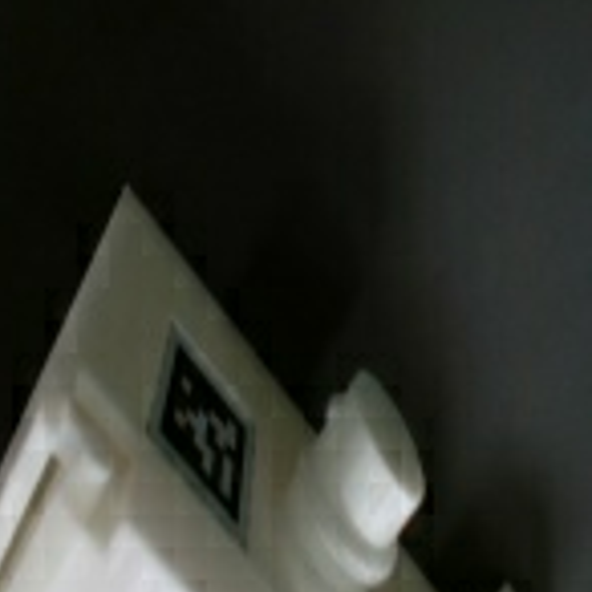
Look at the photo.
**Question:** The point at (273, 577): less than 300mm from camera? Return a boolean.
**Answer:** True

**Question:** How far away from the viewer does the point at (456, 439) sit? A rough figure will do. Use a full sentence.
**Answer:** Along the camera's viewing axis, the point at (456, 439) is 172mm out.

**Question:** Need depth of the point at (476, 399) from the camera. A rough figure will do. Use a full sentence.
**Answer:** Along the camera's viewing axis, the point at (476, 399) is 169mm out.

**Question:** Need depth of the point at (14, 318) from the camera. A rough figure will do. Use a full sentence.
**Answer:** The camera sees the point at (14, 318) at a depth of 165mm.

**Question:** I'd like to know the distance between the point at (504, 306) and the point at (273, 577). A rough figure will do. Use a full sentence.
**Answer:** The distance from the point at (504, 306) to the point at (273, 577) is 72mm.

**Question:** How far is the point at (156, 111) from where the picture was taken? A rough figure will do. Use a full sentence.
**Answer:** Looking through the camera, the point at (156, 111) is about 151mm away.

